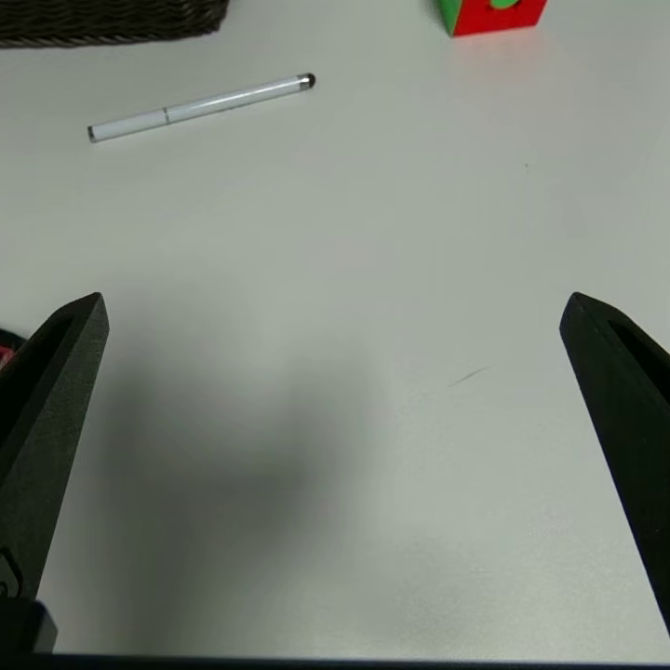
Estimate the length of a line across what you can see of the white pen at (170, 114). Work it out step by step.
Actual size ~ 13.8 cm
Opposite edges: (88, 135), (315, 79)
Size in pixels = sqrt((315 - 88)**2 + (135 - 79)**2) = 234 px
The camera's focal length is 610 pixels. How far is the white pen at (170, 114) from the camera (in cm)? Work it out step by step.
Distance from the camera = focal length * actual size / size in pixels = 610 * 13.8 / 234 = 36.0 cm
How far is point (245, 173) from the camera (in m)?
0.348
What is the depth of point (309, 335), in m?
0.314
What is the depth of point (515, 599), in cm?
27.0
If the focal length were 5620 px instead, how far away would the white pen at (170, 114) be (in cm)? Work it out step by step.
Distance from the camera = focal length * actual size / size in pixels = 5620 * 13.8 / 234 = 331.4 cm
